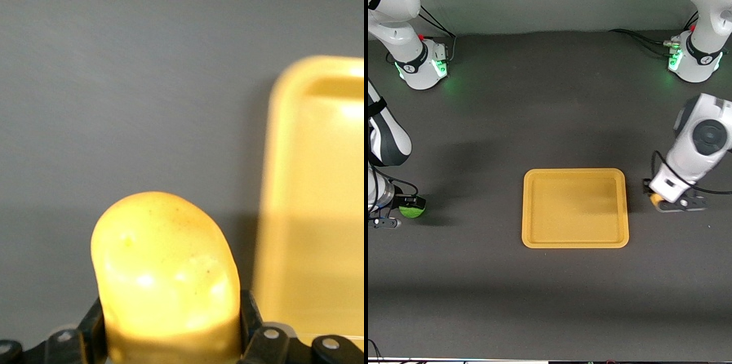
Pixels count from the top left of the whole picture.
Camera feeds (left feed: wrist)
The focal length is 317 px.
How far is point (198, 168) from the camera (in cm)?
27.2
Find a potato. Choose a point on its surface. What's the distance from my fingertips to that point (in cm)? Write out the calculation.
Where the fingertips would meet: at (177, 319), depth ≈ 16.4 cm
Potato: at (166, 269), depth ≈ 11.8 cm
Forward = object depth - fingertip depth = 11.8 - 16.4 = -4.6 cm
Right of the fingertips ≈ -0.1 cm
Down from the fingertips ≈ -3.6 cm
Total distance = sqrt(forward^2 + right^2 + down^2) = sqrt((-4.6)^2 + (-0.1)^2 + (-3.6)^2) = 5.8 cm
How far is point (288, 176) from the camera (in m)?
0.267
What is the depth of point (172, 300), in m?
0.118
